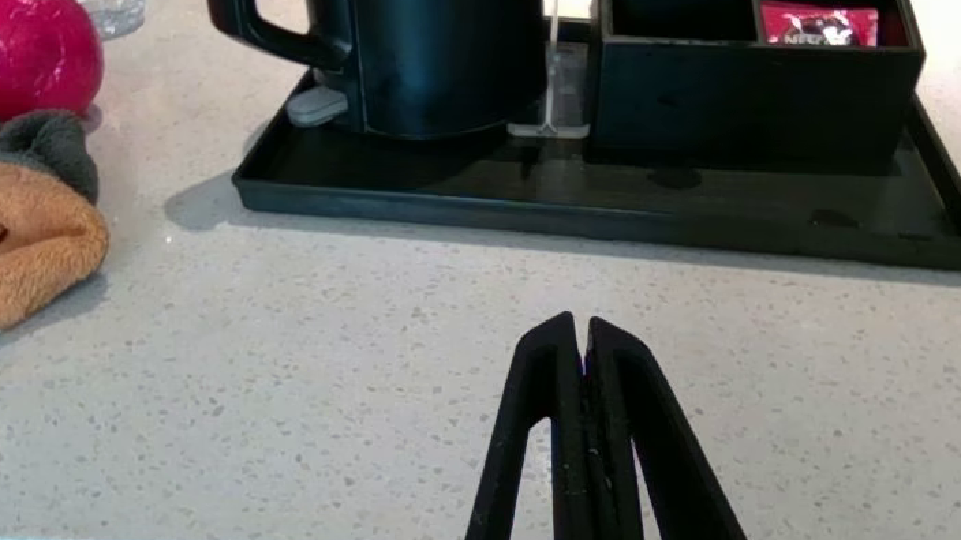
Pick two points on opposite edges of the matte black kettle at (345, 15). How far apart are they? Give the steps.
Real size ≈ 16.6 cm
Edges: (212, 15), (541, 15)
Size in the image = 541 - 212 = 329 px
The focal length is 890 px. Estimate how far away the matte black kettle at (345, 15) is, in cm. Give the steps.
Depth = focal length * real size / size in the image = 890 * 16.6 / 329 = 44.9 cm
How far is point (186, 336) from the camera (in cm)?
37.0
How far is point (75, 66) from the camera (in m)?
0.466
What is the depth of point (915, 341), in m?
0.376
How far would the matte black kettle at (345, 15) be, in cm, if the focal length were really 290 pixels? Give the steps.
Depth = focal length * real size / size in the image = 290 * 16.6 / 329 = 14.6 cm
